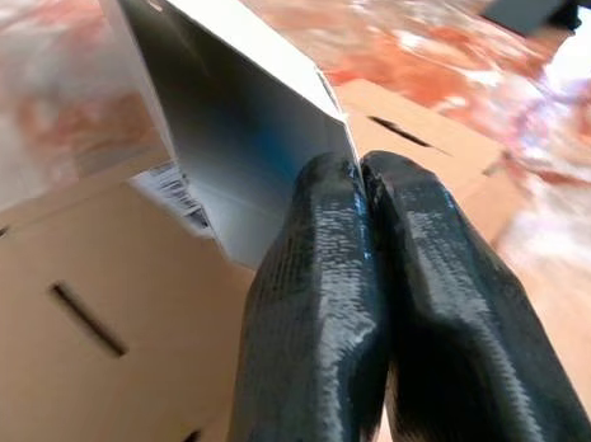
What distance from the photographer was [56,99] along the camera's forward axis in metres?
0.28

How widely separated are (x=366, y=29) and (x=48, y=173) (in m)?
0.34

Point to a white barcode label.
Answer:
(177,192)

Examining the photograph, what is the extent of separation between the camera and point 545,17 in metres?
0.56

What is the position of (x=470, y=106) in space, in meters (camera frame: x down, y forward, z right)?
(-0.086, 0.382, 0.131)

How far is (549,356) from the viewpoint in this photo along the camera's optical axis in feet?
0.22

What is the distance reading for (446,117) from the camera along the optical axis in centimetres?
33.1

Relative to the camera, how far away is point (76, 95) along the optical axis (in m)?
0.29

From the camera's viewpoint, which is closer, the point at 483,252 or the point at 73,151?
the point at 483,252

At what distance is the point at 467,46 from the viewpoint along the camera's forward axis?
19.60 inches

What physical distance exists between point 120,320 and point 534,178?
10.04 inches

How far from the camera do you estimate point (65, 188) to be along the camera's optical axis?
22.3 cm

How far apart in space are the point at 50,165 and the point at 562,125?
1.160ft

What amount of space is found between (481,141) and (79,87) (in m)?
0.24

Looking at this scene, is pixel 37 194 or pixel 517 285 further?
pixel 37 194

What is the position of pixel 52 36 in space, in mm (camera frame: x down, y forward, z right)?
(-126, 351, -165)

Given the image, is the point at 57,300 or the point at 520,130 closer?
the point at 57,300

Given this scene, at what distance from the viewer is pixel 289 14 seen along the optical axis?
0.47m
